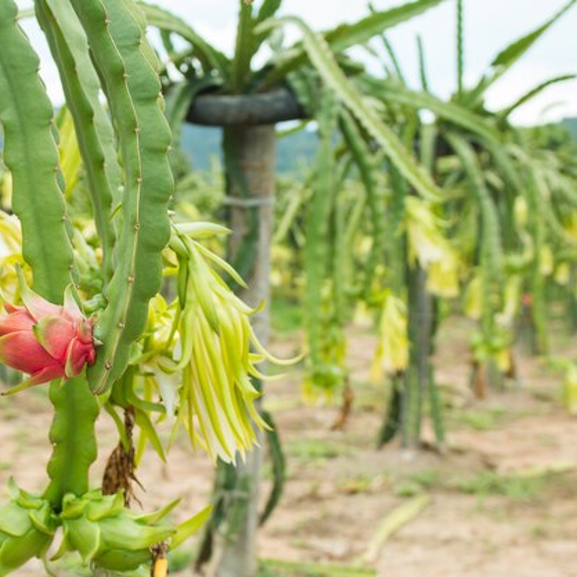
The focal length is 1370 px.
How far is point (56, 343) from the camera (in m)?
1.15
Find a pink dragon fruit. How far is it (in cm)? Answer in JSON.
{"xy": [39, 338], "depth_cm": 113.3}
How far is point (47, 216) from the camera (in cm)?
126.3
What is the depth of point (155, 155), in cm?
121.4
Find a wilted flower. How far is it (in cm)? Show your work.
Location: (215, 350)
Edges: (195, 223), (231, 461)
Size in pixels = sqrt((231 - 195)**2 + (461 - 223)**2) = 241 px
True size ~ 24.2 cm
Depth = focal length * true size / size in pixels = 1370 * 24.2 / 241 = 137.6 cm
